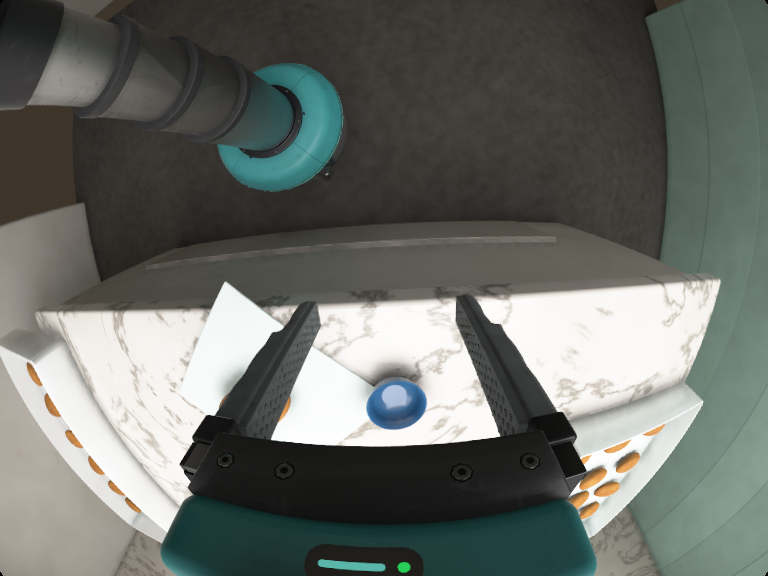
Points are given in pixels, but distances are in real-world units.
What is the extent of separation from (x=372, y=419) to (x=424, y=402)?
0.072m

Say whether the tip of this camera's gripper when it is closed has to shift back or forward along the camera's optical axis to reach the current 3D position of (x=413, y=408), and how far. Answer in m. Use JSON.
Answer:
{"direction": "forward", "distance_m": 0.208}

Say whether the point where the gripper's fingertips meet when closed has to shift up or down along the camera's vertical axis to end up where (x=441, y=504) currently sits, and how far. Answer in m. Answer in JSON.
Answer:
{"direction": "down", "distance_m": 0.026}

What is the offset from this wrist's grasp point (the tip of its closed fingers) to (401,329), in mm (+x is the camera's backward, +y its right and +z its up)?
(-186, 20, -38)

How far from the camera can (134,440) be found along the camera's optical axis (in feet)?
1.695

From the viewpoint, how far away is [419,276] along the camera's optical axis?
19.06 inches

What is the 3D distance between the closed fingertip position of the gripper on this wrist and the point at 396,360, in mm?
219

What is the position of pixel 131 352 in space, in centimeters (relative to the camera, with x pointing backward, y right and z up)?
(-39.2, -48.5, -12.4)

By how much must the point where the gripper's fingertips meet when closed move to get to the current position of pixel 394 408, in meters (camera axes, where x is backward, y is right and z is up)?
(-0.214, 0.013, -0.156)

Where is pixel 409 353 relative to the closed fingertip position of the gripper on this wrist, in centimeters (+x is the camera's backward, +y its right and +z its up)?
(-19.8, 3.1, -7.1)

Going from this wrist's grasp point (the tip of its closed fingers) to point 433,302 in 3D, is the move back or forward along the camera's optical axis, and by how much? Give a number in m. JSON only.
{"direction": "forward", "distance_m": 0.173}

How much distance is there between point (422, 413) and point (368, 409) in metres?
0.073

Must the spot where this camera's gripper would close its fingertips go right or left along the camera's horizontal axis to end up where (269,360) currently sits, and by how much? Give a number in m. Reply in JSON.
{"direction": "left", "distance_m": 0.048}

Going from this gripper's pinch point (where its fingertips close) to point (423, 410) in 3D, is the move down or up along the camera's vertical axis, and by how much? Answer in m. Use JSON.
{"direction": "down", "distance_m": 0.149}

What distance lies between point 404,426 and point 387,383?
77 mm

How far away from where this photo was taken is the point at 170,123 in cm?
25.7

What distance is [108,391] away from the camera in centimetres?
44.9

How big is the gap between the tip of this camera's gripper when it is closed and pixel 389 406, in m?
0.263

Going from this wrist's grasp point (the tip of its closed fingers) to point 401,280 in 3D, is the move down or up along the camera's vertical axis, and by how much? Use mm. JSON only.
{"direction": "up", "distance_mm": 26}

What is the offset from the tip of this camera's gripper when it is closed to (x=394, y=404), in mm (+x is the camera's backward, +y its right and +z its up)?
(-215, 13, -150)
